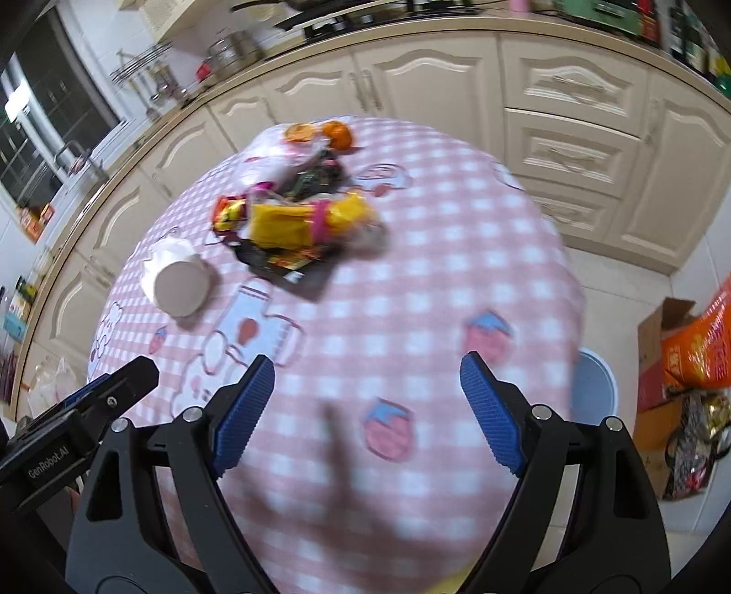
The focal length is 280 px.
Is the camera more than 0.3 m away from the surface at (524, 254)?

No

